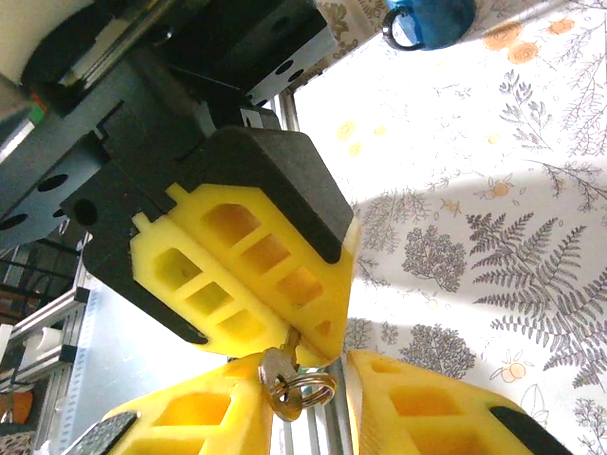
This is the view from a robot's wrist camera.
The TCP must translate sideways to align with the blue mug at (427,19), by 5in to the right.
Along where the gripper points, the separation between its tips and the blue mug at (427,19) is 16in.
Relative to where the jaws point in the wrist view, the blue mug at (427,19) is 4in up.
